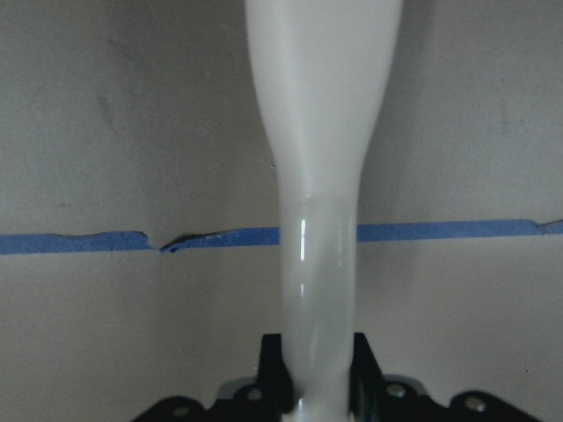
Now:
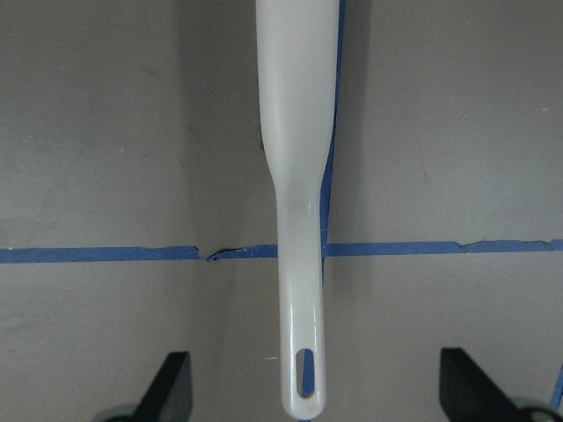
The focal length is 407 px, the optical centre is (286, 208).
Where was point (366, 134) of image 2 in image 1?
[420, 52]
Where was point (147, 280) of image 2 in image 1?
[74, 278]
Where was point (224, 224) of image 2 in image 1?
[185, 199]
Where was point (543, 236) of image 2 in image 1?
out of view
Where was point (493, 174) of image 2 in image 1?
out of view
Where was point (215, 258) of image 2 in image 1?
[173, 249]
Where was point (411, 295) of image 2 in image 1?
[457, 289]
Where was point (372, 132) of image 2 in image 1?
[431, 48]
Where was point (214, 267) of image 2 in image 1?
[173, 260]
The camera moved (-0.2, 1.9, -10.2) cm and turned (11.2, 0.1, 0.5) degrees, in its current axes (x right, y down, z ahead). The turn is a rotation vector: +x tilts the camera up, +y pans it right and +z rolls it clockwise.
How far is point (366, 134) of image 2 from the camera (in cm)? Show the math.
Match in image 1: (420, 52)
Lens distortion: small
Without the rotation = (420, 52) rotated by (-11.2, -0.1, -0.5) degrees = (411, 137)
Parallax in x = 411 - 366 = 45 px
Pixels from centre = 411 - 286 = 125 px
Depth = (focal length * move right - pixels from centre * move ahead) / parallax = (407 * (-0.2) - 125 * (-10.2)) / 45 = (-81.4 - (-1275)) / 45 = 1193.6 / 45 = 26.5 cm
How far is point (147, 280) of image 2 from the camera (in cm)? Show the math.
Match in image 1: (74, 278)
Lens distortion: small
Without the rotation = (74, 278) rotated by (-11.2, -0.1, -0.5) degrees = (62, 366)
Parallax in y = 366 - 280 = 86 px
Pixels from centre = 366 - 208 = 158 px
Depth = (focal length * move down - pixels from centre * move ahead) / parallax = (407 * 1.9 - 158 * (-10.2)) / 86 = (773.3 - (-1611.6)) / 86 = 2384.9 / 86 = 27.7 cm
